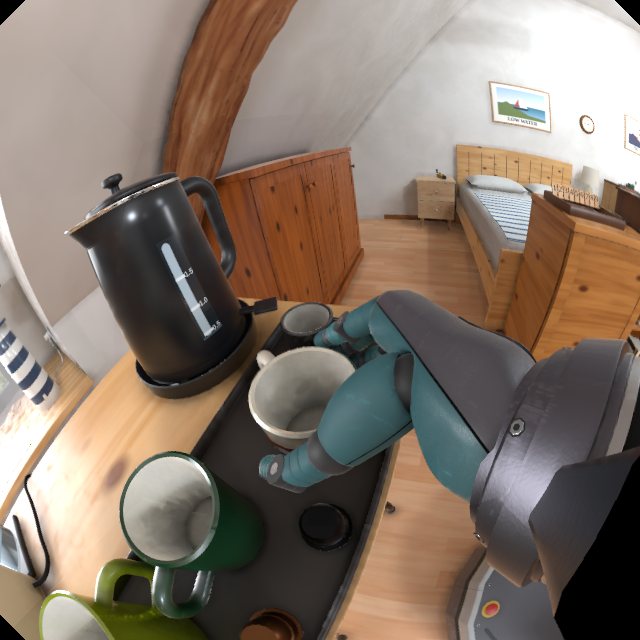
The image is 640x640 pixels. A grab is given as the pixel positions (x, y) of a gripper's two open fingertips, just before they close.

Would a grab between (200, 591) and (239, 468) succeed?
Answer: Yes

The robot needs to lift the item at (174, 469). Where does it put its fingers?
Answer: [[173, 579], [214, 459]]

